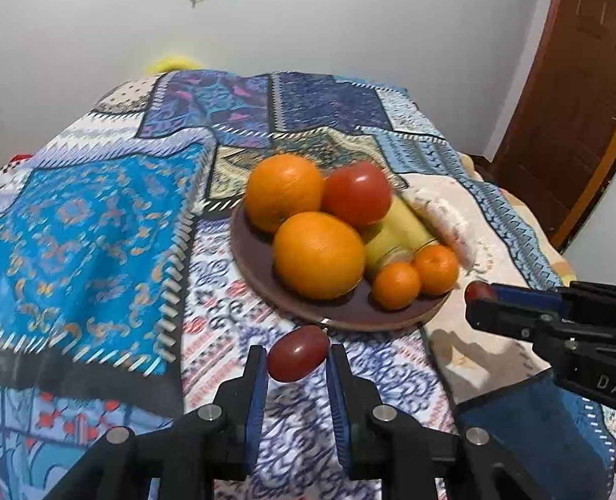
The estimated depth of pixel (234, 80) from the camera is 50.1 centimetres.
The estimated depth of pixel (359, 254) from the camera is 20.5 centimetres.
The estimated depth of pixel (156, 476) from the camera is 5.5 centimetres.
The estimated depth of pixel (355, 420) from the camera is 7.3 centimetres.
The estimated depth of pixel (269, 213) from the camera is 22.6 centimetres.
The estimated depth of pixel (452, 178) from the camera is 40.0 centimetres.
